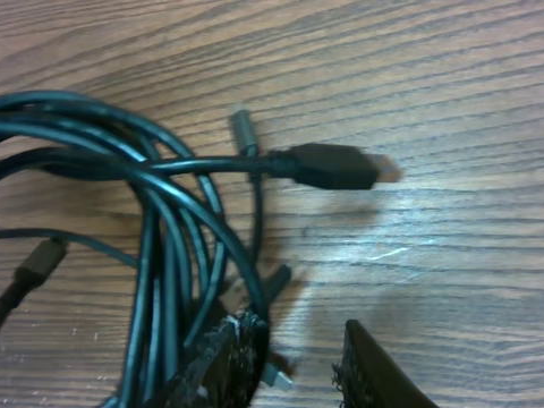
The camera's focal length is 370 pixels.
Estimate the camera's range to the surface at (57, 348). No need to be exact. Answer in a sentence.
I'd estimate 20 centimeters.
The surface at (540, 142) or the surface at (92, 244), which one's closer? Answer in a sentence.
The surface at (540, 142) sits closer.
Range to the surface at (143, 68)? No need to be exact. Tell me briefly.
22 centimeters or so.
